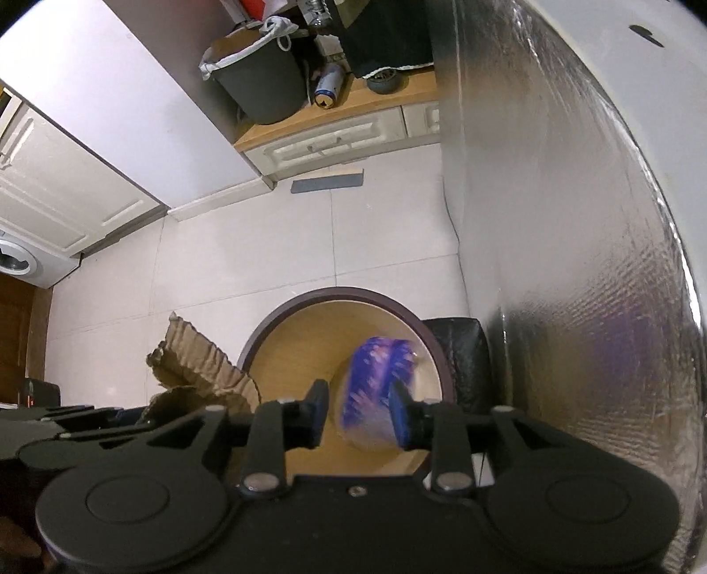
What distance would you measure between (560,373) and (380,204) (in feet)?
2.69

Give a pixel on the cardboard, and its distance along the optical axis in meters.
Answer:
[199,371], 0.203 meters

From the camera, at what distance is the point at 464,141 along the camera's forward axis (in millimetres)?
465

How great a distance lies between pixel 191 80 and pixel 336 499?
0.96m

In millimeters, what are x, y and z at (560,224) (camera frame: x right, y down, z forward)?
(127, -52, 178)

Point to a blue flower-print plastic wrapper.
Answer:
(379, 379)

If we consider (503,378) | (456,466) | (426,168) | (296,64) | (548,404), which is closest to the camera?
(456,466)

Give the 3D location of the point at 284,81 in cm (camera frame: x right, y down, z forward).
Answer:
(-20.4, -60.5, 71.7)

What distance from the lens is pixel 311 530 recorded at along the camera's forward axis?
0.04 meters

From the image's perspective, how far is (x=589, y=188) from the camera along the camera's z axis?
12.9 centimetres

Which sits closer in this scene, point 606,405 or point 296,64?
point 606,405

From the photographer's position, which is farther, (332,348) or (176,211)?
(176,211)

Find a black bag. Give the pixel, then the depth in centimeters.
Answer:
(459, 353), 55.6 centimeters

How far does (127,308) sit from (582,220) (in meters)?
1.50

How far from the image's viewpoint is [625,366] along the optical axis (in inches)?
4.52

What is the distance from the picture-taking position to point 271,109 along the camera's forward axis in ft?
2.55

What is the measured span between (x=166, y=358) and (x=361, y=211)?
2.718 feet

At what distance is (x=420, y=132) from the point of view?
89.1 cm

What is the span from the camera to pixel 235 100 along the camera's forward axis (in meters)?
0.75

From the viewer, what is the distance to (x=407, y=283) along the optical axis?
2.832 ft
